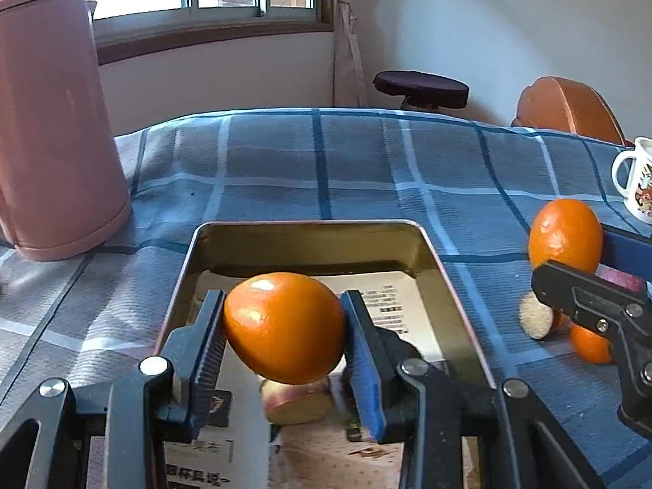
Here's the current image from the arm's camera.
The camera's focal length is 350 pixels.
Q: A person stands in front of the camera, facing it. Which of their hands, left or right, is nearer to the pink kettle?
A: right
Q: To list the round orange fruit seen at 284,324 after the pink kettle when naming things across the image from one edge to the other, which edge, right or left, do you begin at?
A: left
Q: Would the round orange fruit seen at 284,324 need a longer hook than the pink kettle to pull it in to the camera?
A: no
